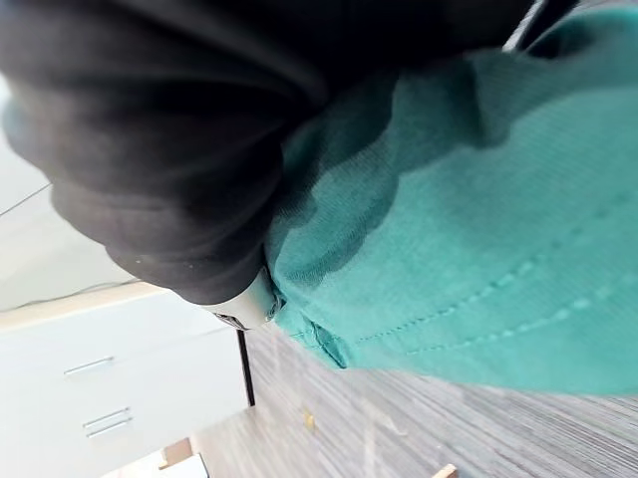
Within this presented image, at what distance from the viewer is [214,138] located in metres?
0.054

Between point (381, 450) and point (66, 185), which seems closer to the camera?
point (66, 185)

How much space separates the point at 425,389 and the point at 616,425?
417 mm

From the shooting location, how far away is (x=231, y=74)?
5.0 cm

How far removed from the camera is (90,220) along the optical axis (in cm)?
6.3

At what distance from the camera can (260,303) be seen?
9.5 cm

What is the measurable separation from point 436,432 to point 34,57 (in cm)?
105.6

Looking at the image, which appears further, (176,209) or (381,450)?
(381,450)

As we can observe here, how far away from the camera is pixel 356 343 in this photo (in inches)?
3.69

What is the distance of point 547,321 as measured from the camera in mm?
65

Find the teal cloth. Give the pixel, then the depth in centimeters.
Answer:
(478, 229), 6.6 centimeters

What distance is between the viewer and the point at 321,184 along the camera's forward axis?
73 mm

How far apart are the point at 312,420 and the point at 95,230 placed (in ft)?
5.523

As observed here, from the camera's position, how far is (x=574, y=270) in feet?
0.199

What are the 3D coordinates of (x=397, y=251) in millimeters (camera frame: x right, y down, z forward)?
(21, 0, 75)

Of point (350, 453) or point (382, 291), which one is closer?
point (382, 291)

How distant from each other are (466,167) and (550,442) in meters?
0.807

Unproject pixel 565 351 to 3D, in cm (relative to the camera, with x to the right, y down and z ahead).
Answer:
(5.5, 2.2, 6.5)
